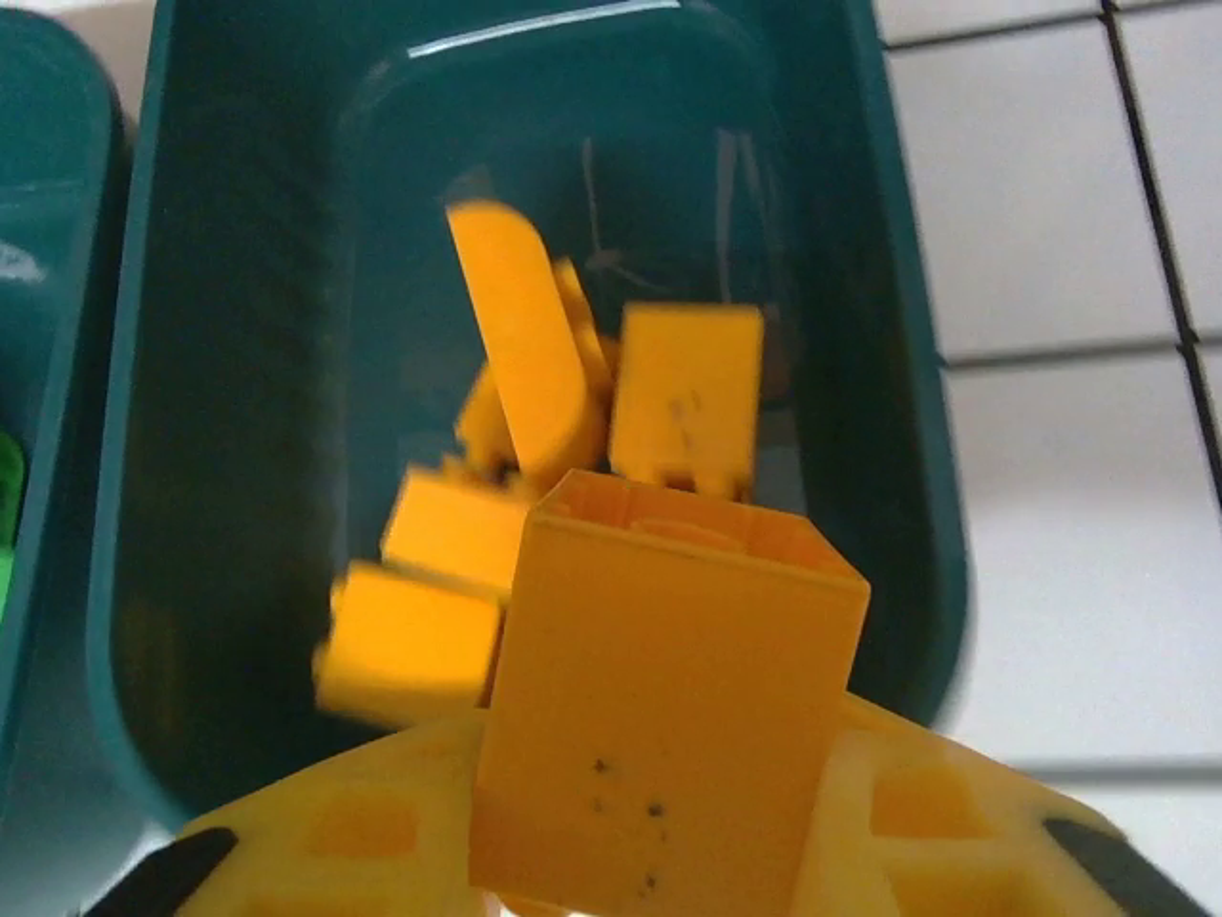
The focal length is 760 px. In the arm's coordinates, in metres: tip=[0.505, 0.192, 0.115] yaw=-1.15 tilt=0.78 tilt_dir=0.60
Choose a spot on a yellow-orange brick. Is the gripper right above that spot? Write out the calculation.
Yellow-orange brick: pixel (671, 688)
Going straight down, the gripper lands at: (627, 745)
Error right in the image ≈ 0.008 m
Error up in the image ≈ 0.006 m
Image right, in the arm's axes = (cos(yaw), sin(yaw)) = (cos(-1.15), sin(-1.15)) = (0.408, -0.913)
Image up, in the arm's axes = (-sin(yaw), cos(yaw)) = (0.913, 0.408)
Move = error right × image right + error up × image up = 0.008 × (0.408, -0.913) + 0.006 × (0.913, 0.408) = (0.009, -0.005) m
New position = tip + move = (0.505, 0.192) + (0.009, -0.005) = (0.514, 0.187) m
Distance to move = √(0.009² + (-0.005)²) = 0.010 m
Lined up (within 0.02 m)? 0.010 < 0.02, so yes
